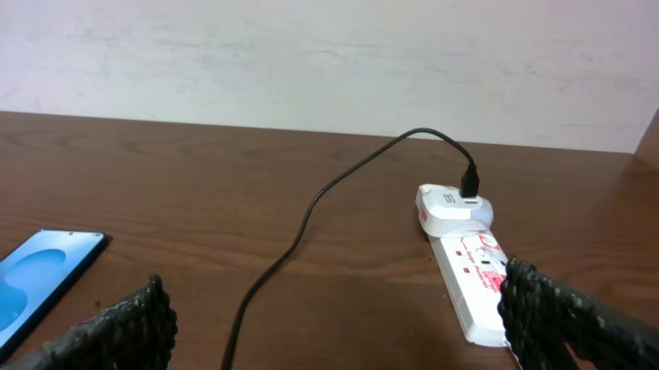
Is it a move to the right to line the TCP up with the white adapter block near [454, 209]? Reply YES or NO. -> YES
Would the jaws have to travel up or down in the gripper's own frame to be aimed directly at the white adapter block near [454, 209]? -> down
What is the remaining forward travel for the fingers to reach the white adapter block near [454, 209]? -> 217 mm
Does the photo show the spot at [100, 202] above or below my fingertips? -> above
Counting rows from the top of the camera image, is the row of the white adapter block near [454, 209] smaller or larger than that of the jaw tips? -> smaller
